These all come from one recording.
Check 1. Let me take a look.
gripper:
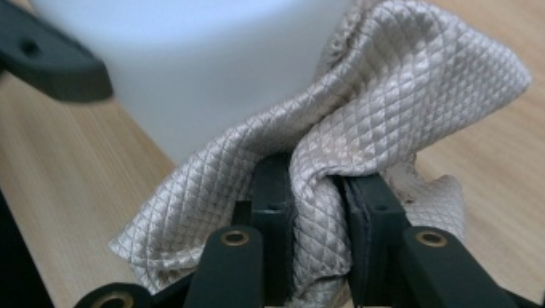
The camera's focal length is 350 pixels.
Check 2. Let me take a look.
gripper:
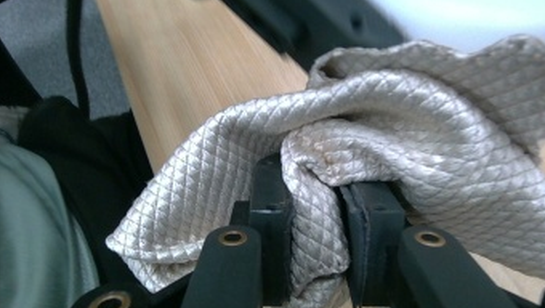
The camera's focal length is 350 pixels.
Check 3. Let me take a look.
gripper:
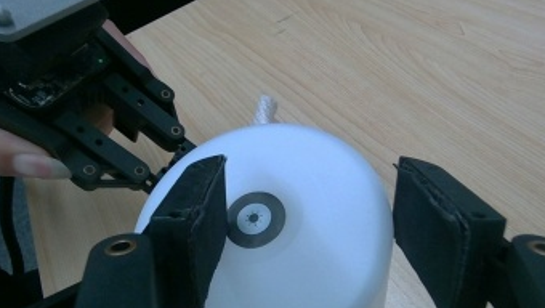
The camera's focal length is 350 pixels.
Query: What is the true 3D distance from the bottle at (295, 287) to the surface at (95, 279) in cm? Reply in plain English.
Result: Just about 5.2 centimeters.
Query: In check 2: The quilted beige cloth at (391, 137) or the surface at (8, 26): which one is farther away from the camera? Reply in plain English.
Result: The surface at (8, 26).
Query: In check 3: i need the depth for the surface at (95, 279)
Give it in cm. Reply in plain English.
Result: 5.6 centimeters or so.
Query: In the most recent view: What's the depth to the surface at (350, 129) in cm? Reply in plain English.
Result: Approximately 28.0 centimeters.
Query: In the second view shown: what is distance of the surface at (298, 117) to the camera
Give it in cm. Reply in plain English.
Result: Approximately 8.1 centimeters.
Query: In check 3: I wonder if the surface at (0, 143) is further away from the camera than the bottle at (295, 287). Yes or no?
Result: Yes.
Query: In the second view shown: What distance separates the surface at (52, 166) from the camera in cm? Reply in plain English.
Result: Somewhere near 26.7 centimeters.
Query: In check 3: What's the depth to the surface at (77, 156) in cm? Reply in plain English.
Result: It's 16.2 centimeters away.
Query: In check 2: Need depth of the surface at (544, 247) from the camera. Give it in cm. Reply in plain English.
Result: Close to 7.4 centimeters.
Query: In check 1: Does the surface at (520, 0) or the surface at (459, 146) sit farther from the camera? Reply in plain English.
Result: The surface at (520, 0) is further.
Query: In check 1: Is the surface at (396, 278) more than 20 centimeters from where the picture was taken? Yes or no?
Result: No.
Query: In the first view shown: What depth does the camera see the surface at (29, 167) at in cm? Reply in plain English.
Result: Around 19.9 centimeters.
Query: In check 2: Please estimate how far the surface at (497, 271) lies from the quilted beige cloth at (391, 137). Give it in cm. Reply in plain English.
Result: About 11.3 centimeters.
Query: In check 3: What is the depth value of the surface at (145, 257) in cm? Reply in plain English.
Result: 6.1 centimeters, roughly.
